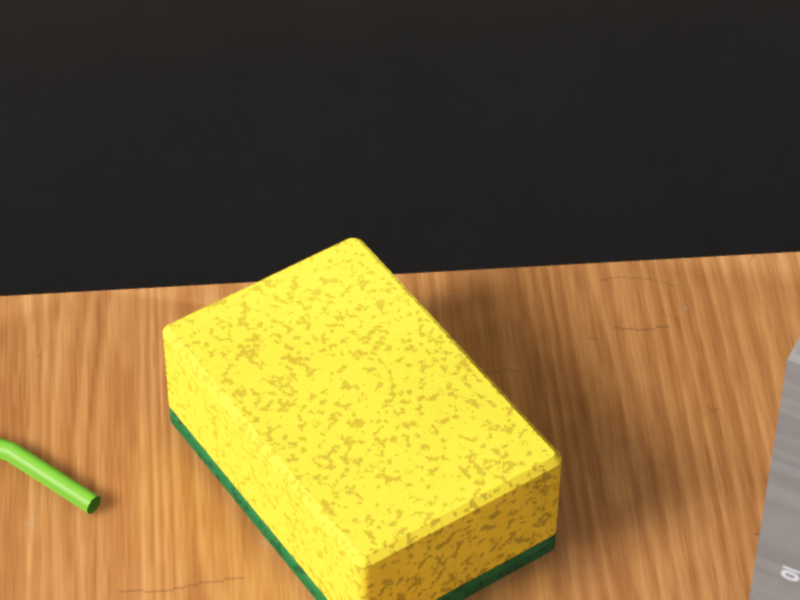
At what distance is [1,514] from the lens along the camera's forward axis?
804 millimetres

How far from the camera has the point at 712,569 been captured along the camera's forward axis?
79.2 cm

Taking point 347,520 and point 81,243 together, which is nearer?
point 347,520

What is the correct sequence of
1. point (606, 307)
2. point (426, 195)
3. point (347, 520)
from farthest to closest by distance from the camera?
point (426, 195) > point (606, 307) > point (347, 520)

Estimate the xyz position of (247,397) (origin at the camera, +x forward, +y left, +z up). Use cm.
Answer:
(78.0, 4.2, -2.7)

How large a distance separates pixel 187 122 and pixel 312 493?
21.4cm

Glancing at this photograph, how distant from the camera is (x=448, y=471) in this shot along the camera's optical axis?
76.3 cm

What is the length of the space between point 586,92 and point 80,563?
0.254 metres

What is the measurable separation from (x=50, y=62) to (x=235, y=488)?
0.180m

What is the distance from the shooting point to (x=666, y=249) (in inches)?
39.30

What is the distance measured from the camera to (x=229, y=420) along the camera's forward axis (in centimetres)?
78.1

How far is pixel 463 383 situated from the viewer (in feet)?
2.573

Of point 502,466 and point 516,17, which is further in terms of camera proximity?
point 516,17

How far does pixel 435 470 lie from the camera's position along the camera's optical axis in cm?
76.3

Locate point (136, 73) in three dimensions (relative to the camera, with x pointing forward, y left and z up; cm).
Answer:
(91.7, 8.5, 7.3)

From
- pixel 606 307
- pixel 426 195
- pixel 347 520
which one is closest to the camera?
pixel 347 520

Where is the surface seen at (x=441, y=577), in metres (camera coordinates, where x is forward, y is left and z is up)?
(0.769, -0.011, -0.075)

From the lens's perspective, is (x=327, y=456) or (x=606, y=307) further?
(x=606, y=307)

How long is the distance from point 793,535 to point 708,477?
1.084 feet

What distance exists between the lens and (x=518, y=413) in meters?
0.777

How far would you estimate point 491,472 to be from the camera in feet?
2.503

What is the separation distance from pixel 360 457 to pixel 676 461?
0.104m

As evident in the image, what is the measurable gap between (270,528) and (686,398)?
0.133m
